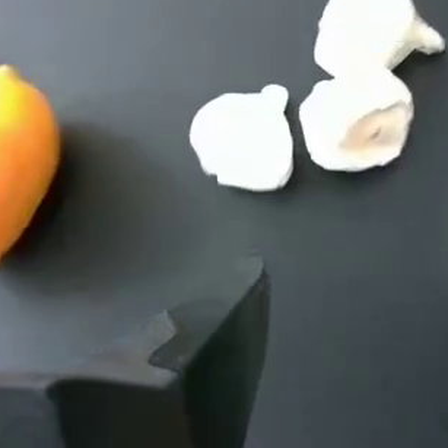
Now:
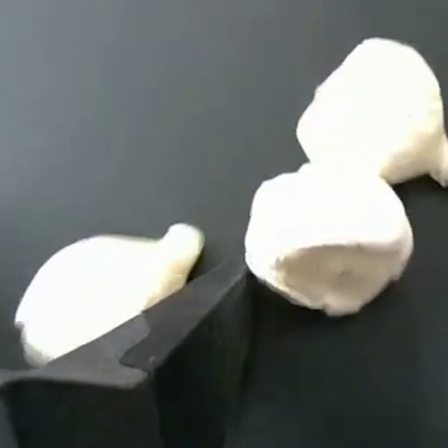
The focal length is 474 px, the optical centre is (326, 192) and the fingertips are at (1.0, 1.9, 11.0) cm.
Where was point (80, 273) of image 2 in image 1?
[224, 118]
